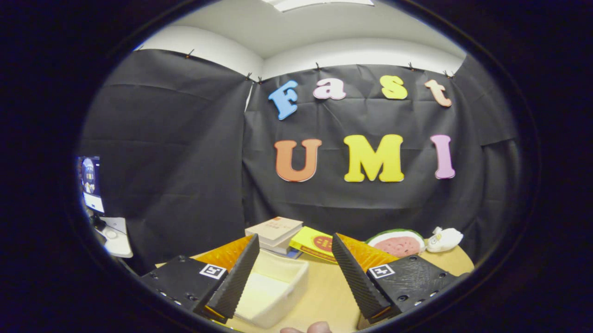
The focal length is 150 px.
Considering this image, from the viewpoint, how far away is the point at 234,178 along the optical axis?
1024 millimetres

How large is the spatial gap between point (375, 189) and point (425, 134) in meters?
0.524

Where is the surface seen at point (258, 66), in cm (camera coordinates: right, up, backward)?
(-52.1, 143.0, -134.5)

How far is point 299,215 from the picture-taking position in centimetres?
91.5

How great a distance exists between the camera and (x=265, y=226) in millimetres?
644

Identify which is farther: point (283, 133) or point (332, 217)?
point (283, 133)

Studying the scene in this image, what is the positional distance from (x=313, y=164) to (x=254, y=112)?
726mm

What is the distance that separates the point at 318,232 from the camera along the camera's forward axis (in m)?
0.615

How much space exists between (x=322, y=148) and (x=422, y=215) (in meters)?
0.809

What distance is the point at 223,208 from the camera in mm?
905

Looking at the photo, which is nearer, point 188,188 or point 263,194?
point 188,188

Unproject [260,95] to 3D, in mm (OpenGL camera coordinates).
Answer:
(-376, 784, -1202)

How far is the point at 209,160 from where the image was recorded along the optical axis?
2.904ft

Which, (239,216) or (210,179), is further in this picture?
(239,216)

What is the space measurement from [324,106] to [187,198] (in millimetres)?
1156

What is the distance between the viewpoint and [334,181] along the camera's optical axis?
866mm

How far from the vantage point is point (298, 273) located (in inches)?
10.16
